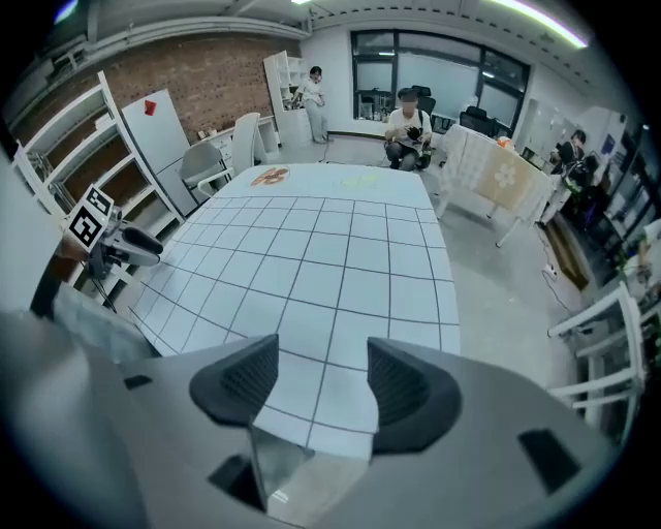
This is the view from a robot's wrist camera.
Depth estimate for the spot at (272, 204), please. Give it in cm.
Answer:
Its depth is about 35.0 centimeters.
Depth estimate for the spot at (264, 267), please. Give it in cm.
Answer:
Its depth is about 24.3 centimeters.
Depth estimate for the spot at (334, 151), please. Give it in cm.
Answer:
Its depth is about 237.5 centimeters.
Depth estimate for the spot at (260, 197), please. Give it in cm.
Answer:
Its depth is about 37.5 centimeters.
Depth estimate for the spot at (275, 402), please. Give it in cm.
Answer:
Its depth is about 13.4 centimeters.
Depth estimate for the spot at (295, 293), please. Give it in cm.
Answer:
Its depth is about 21.0 centimeters.
